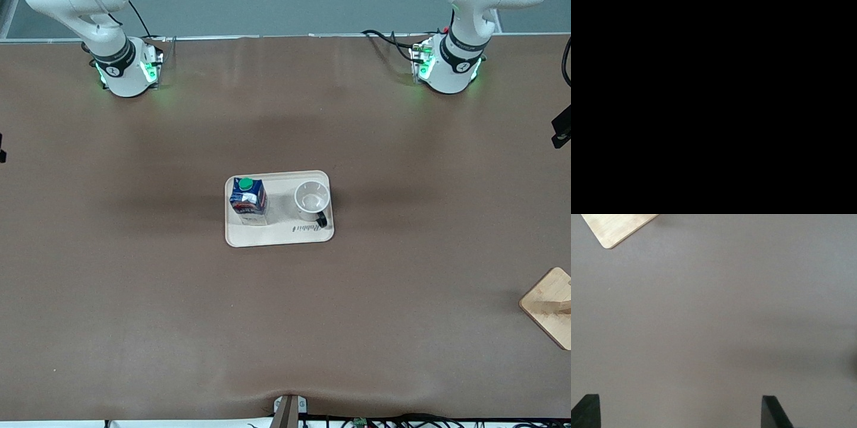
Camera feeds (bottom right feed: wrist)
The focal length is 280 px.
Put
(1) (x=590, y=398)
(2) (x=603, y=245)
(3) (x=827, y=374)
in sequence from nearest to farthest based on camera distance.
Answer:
(1) (x=590, y=398)
(2) (x=603, y=245)
(3) (x=827, y=374)

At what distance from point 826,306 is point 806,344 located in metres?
0.10

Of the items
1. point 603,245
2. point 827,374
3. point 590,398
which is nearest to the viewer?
point 590,398

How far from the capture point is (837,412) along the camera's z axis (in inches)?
26.22

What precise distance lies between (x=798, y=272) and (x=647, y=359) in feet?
1.31

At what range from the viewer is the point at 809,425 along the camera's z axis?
671 millimetres

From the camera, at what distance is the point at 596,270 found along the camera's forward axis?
614mm

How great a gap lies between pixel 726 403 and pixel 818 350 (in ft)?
0.80

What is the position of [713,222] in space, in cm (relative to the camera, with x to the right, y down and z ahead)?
(-0.1, -21.8, 59.7)

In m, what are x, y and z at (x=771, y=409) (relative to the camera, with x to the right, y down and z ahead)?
(0.028, 0.043, 0.138)

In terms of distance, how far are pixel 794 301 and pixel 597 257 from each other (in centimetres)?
45.9

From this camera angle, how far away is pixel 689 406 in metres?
0.67

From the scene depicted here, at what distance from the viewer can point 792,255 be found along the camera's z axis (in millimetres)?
609

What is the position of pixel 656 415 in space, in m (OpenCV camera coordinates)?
(-0.139, 0.230, 0.669)

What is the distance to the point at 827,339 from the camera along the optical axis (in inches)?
25.14

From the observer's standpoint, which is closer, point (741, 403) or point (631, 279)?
point (631, 279)

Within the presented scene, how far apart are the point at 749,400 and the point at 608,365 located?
1.139ft

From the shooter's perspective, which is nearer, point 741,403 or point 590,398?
point 590,398

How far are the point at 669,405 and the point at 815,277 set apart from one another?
17.70 inches

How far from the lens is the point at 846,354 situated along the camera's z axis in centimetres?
64.4

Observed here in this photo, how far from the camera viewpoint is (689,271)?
2.015ft

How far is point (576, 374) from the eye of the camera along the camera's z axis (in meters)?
0.65

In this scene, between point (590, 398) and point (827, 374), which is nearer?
point (590, 398)
